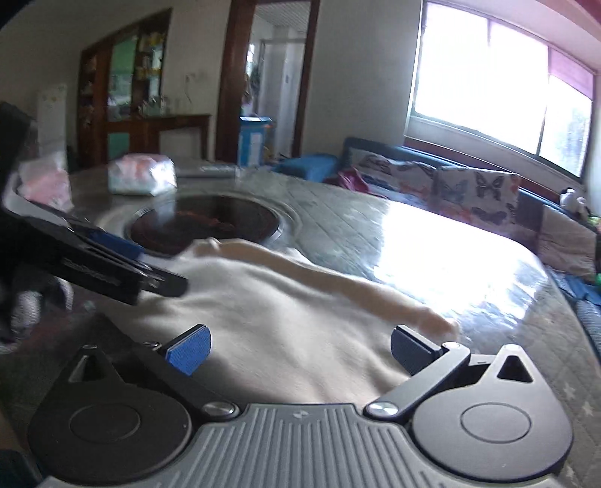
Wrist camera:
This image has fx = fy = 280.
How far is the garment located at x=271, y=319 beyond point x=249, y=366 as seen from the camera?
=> About 3.7 centimeters
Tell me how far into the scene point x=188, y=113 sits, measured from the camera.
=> About 230.3 centimeters
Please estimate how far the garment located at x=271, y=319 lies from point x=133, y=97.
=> About 367.4 centimeters
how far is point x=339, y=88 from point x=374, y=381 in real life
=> About 213.8 centimeters
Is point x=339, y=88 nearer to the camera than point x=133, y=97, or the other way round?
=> Point x=339, y=88
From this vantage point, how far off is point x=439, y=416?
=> About 5.0 centimeters
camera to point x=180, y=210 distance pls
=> About 42.6 centimeters
